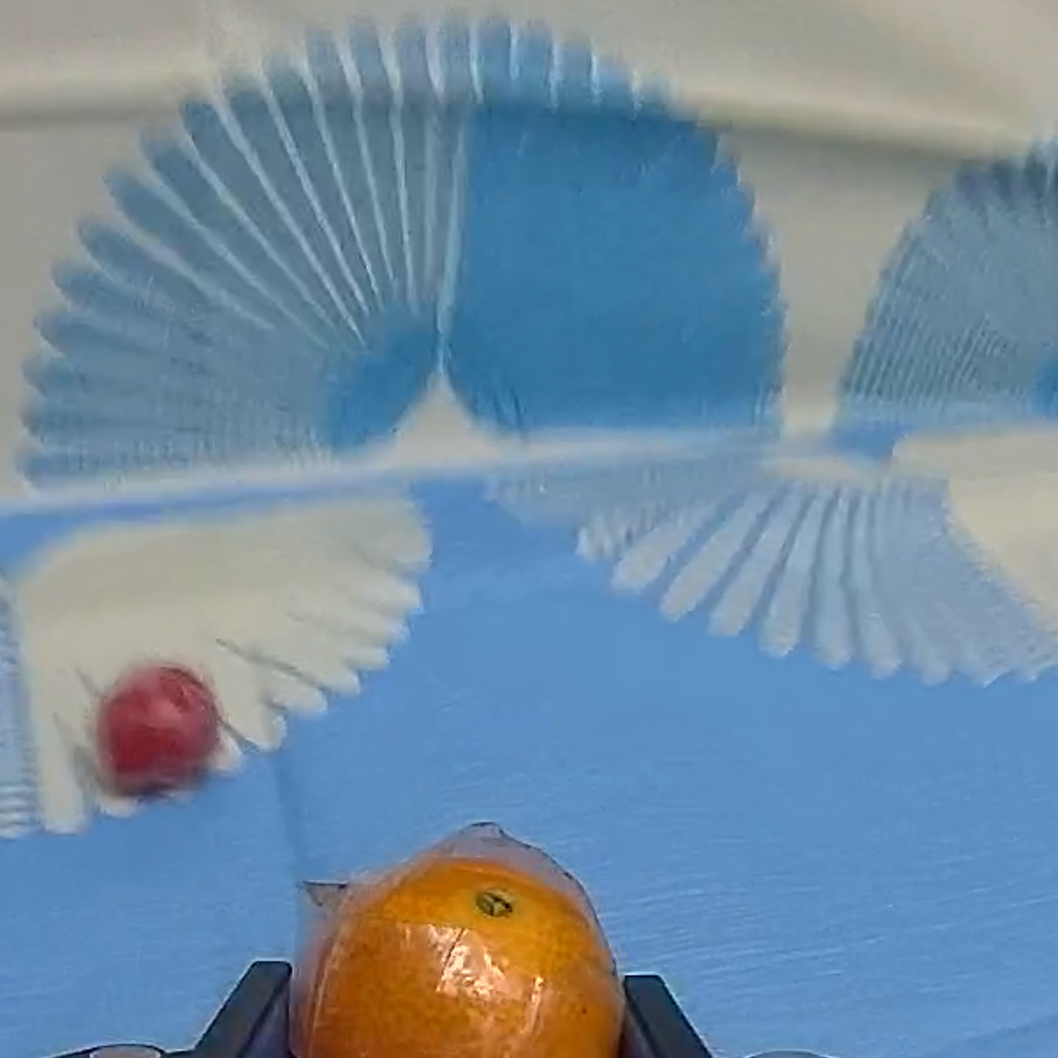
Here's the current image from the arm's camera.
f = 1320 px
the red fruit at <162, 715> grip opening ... 0.03 m
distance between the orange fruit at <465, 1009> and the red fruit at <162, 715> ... 0.21 m
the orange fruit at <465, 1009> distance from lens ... 0.12 m
